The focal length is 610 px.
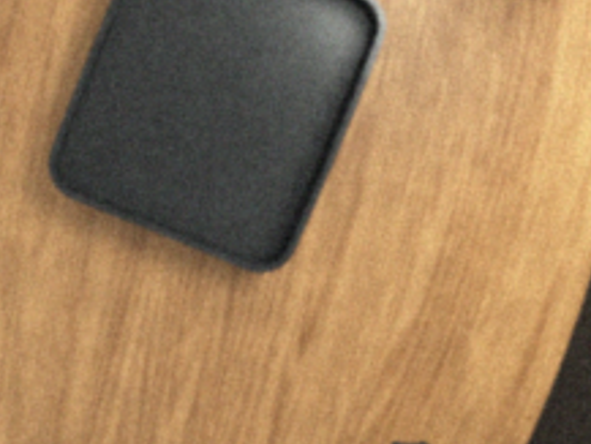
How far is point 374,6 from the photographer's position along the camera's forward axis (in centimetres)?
41.8

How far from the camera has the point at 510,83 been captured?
479mm

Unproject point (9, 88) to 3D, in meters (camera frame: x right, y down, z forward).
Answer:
(-0.192, -0.097, 0.383)

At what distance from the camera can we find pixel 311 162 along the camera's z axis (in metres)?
0.442

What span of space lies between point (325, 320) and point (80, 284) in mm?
186

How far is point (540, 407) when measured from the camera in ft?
1.757

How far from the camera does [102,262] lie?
16.39 inches

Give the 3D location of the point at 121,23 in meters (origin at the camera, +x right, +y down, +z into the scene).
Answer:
(-0.113, -0.139, 0.395)

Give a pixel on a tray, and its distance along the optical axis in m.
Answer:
(216, 91), 0.418 m

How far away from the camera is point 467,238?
0.487 m

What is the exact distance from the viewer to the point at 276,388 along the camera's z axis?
1.521 ft

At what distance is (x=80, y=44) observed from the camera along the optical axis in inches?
15.46
